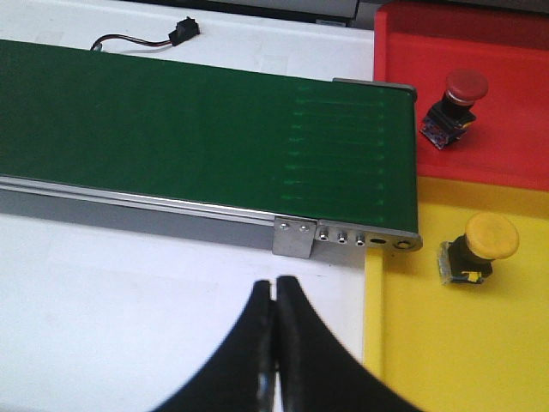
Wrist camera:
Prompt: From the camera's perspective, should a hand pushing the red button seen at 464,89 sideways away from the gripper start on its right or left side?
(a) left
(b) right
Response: a

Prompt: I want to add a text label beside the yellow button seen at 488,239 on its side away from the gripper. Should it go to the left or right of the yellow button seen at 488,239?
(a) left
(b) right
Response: b

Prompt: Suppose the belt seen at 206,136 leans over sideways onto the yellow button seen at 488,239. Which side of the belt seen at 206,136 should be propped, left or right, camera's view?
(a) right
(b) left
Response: a

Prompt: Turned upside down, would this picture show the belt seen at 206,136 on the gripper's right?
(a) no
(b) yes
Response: b

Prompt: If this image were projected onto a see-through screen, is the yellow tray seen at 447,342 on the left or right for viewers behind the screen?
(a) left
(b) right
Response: a

